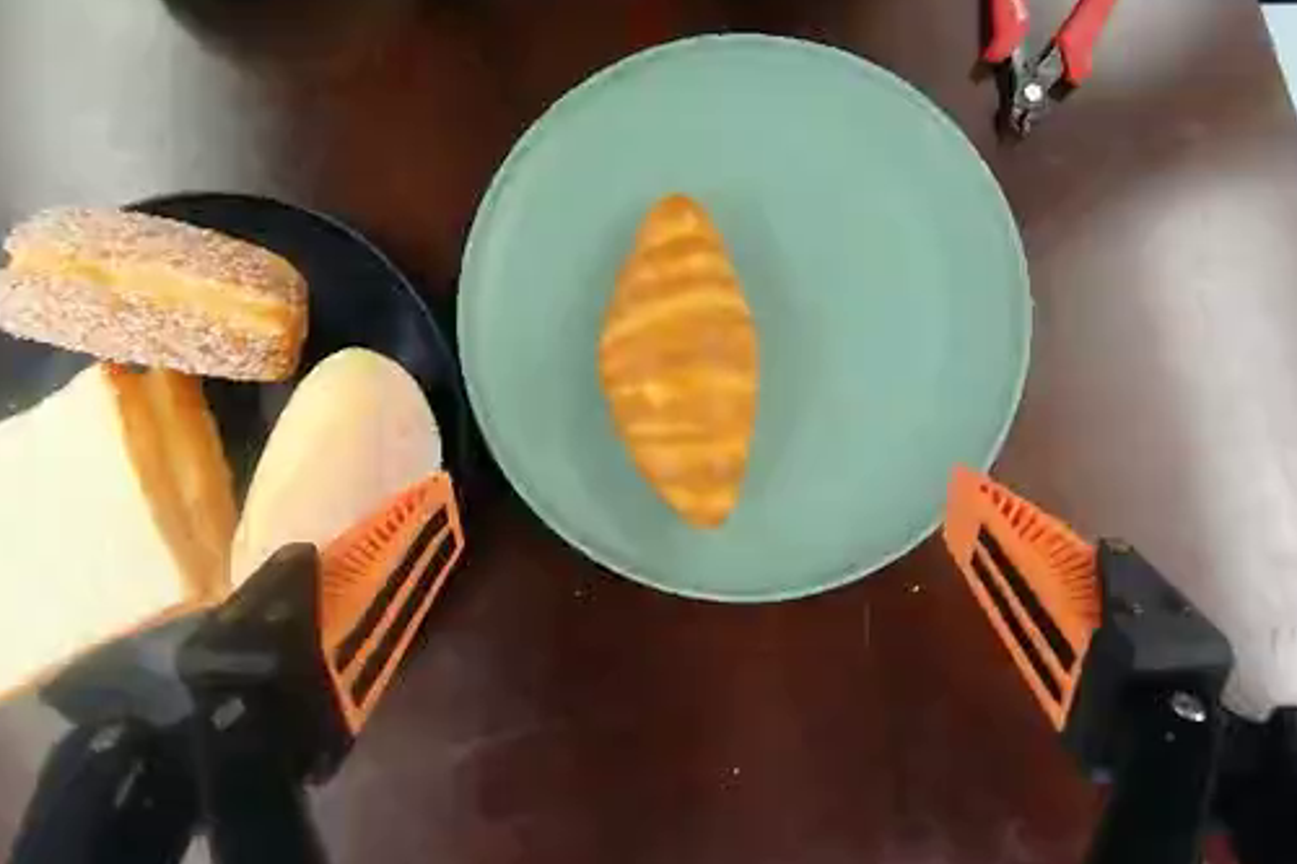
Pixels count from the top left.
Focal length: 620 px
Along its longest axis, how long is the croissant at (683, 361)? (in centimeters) around 13.8 cm
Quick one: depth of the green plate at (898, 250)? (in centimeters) around 29.2 cm
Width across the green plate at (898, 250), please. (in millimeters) around 260 mm
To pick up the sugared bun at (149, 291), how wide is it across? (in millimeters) around 62 mm
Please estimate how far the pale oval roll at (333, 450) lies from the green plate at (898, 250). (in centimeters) around 25.8 cm
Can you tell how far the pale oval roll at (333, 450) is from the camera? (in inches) around 9.5 in
